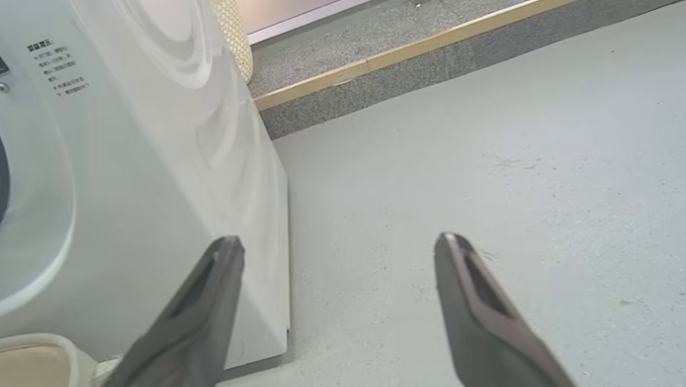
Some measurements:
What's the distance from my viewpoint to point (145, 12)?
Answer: about 53.1 cm
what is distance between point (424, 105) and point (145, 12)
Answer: about 74.8 cm
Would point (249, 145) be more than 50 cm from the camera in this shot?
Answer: yes
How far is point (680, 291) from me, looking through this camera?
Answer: about 60.0 cm
